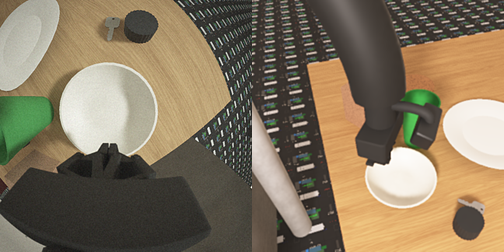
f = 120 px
Prompt: In this picture, how far from the camera is the key at pixel [112, 25]? [centimetres] Tell me briefly.
Response: Roughly 12.5 cm from the viewpoint.

Prompt: Is it the cap at pixel [140, 26] or the spot at [246, 142] that's closer to the camera? Answer in a sentence.
Response: I'd say the cap at pixel [140, 26].

Prompt: what depth is the bowl at pixel [108, 109] at
[centimetres] Answer in a sentence.
Response: The camera is 16.3 cm from the bowl at pixel [108, 109].

Prompt: Which would the camera see as farther away: the cup at pixel [13, 123] or the plate at pixel [26, 46]? Answer in a sentence.
Response: The farther one is the plate.

Prompt: is the spot at [105, 119] nearer to camera compared to the spot at [62, 117]
Answer yes or no.
Response: no

Prompt: Distance of the bowl at pixel [108, 109] relative to the cap at pixel [140, 26]? [centimetres] Answer in a sentence.
Response: That's roughly 12.3 cm.

Prompt: Range to the spot at [151, 94]? [centimetres] Tell me briefly.
Response: 13.6 cm from the camera.

Prompt: What's the z-distance of the spot at [50, 34] from the camera? [centimetres] Tell me briefly.
Response: Depth: 11.0 cm.

